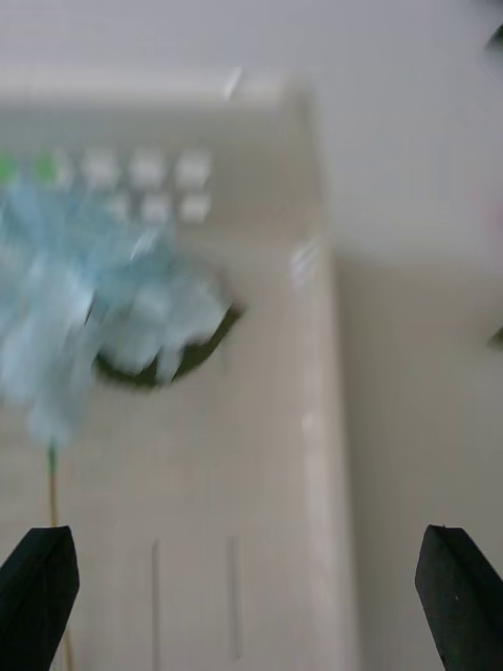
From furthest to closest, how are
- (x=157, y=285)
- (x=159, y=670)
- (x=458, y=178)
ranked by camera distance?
(x=458, y=178) > (x=159, y=670) > (x=157, y=285)

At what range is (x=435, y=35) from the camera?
13.33 inches

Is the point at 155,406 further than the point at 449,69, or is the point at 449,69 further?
the point at 449,69

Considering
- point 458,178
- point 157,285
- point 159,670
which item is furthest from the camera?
point 458,178

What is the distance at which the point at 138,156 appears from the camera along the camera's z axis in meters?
0.212

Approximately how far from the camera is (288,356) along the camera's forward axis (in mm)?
283

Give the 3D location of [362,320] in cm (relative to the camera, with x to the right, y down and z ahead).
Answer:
(8.2, -1.1, 30.0)

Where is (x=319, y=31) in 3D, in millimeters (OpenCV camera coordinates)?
(56, -246, 328)

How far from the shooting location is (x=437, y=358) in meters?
0.302

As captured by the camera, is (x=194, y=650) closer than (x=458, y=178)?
Yes

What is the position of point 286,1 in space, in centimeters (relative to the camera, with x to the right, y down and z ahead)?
(3.0, -27.1, 32.9)

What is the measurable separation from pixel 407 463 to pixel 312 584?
0.103 metres

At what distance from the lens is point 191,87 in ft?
0.607

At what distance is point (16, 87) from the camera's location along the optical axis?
0.579 ft

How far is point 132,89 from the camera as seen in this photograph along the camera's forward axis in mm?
182

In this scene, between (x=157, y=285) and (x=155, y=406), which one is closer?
(x=157, y=285)

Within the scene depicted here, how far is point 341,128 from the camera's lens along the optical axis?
0.319 metres

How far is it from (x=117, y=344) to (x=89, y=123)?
4.15 inches

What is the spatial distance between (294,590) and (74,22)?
1.438ft

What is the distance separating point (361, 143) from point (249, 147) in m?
0.148

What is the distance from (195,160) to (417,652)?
0.344 m

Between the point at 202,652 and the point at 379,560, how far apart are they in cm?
12.9

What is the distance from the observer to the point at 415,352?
301 millimetres
